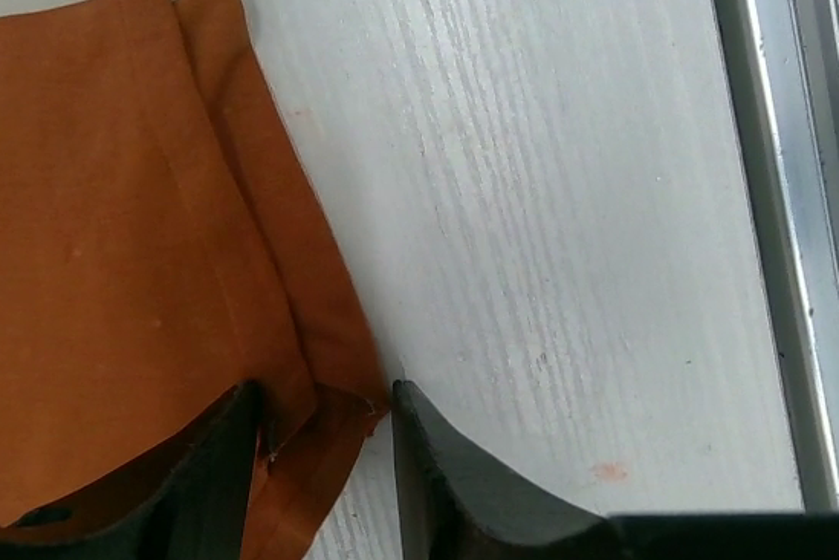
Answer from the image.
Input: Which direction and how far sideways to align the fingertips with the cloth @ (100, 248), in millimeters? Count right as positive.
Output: -53
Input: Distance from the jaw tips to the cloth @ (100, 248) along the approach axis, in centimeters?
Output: 2.0
